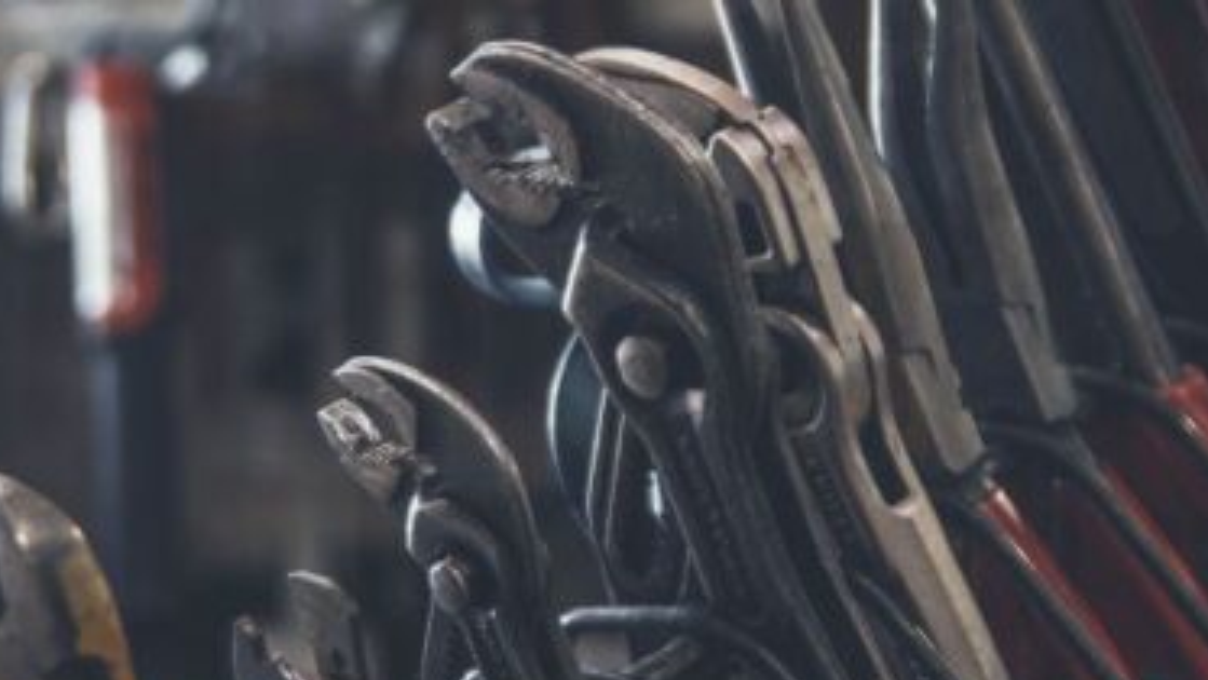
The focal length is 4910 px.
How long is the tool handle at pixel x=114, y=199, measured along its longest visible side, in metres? 0.12 metres
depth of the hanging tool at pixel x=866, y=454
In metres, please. 1.01 metres
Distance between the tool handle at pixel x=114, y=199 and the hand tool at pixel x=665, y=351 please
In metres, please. 1.14 metres
